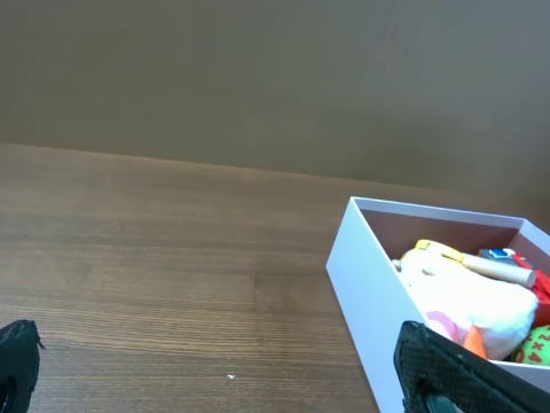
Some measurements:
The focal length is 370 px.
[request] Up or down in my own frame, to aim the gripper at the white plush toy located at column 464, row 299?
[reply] down
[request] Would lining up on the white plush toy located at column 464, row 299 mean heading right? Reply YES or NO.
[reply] YES.
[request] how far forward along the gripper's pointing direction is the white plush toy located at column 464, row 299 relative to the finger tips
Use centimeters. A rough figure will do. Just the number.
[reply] 16
